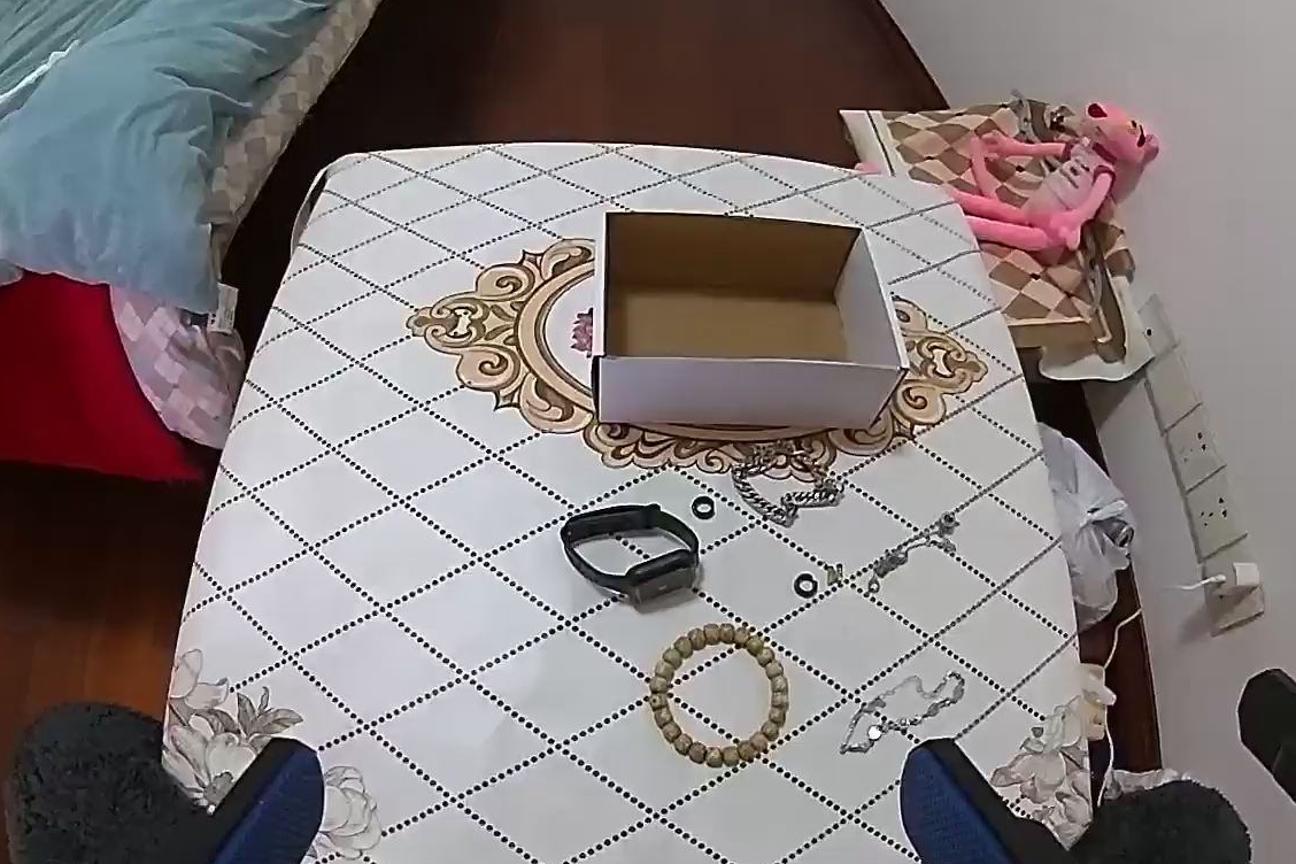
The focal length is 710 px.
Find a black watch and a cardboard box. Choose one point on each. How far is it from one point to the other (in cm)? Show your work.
Black watch: pixel (669, 573), depth: about 36.6 cm
Cardboard box: pixel (726, 319), depth: about 46.3 cm
Gap in the image plane: about 17.5 cm
Depth gap = 46.3 - 36.6 = 9.7 cm
Total distance = sqrt(gap in the image plane^2 + depth gap^2) = sqrt(17.5^2 + 9.7^2) = 20.0 cm
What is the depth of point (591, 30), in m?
1.378
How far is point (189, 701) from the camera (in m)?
0.358
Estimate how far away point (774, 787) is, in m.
0.351
